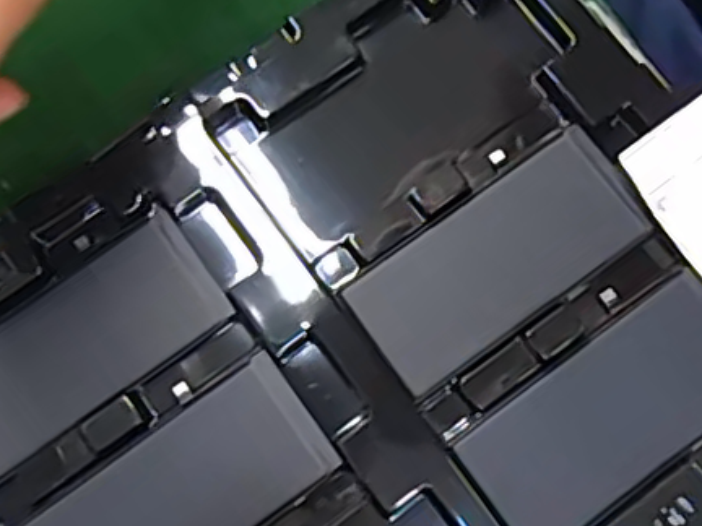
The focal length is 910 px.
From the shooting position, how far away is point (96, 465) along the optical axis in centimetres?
28.6

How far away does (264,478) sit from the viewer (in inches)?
11.32

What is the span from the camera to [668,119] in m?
0.305

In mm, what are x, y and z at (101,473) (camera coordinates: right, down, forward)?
(-79, 66, 286)

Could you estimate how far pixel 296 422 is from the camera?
29.1cm

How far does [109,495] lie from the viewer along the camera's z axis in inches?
11.22

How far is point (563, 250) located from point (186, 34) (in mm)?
156

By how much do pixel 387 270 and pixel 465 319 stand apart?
1.17 inches

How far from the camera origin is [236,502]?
0.286 meters

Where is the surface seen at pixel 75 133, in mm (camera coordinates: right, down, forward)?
(-97, -46, 316)

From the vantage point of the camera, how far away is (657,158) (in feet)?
0.990

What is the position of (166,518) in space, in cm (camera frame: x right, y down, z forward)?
(-5.7, 7.9, 28.4)

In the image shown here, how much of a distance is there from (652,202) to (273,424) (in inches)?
5.58

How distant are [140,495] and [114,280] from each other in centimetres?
7.0

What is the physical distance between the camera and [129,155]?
30.8 cm

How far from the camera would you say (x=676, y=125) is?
30.4 centimetres

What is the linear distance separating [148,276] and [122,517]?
0.076 m

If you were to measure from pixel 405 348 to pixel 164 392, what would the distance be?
79 millimetres
